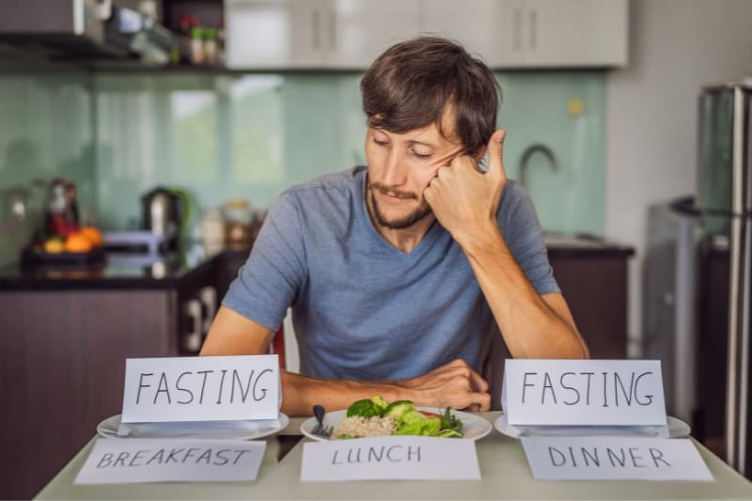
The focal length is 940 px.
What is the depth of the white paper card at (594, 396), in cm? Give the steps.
Endpoints: (502, 392), (664, 393)
True span ~ 20.4 cm
Span in pixels = sqrt((664 - 502)**2 + (393 - 392)**2) = 162 px
Distance from the camera = focal length * true span / span in pixels = 940 * 20.4 / 162 = 118.4 cm
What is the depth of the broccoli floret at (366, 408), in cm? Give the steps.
Endpoints: (346, 410), (383, 410)
True span ~ 4.7 cm
Span in pixels = 383 - 346 = 37 px
Distance from the camera = focal length * true span / span in pixels = 940 * 4.7 / 37 = 119.4 cm
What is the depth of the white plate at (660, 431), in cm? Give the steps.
Endpoints: (494, 426), (690, 428)
True span ~ 25.0 cm
Span in pixels = sqrt((690 - 494)**2 + (428 - 426)**2) = 196 px
Distance from the camera = focal length * true span / span in pixels = 940 * 25.0 / 196 = 119.9 cm
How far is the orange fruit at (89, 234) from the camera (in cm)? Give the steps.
Endpoints: (82, 226), (101, 245)
True span ~ 9.3 cm
Span in pixels = sqrt((101 - 82)**2 + (245 - 226)**2) = 27 px
Distance from the camera = focal length * true span / span in pixels = 940 * 9.3 / 27 = 323.8 cm
